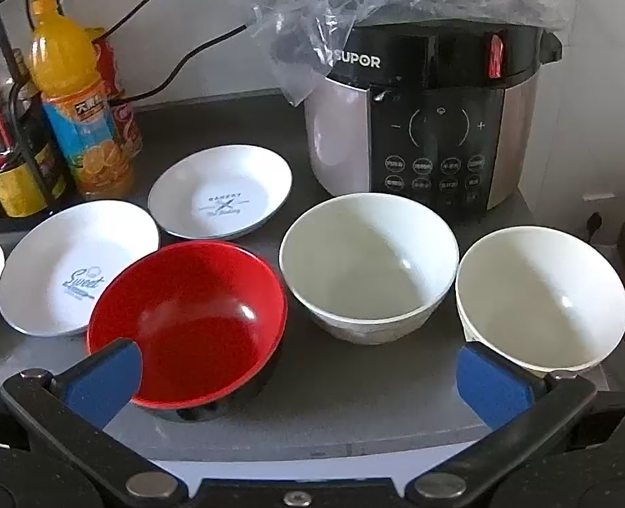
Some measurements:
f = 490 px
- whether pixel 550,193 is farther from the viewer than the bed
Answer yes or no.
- I can't answer that: there isn't a bed in the photo.
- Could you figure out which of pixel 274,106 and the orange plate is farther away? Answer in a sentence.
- The camera can't see the orange plate from here.
- Give the pixel coordinates of the glossy red plastic bowl.
- 189,314
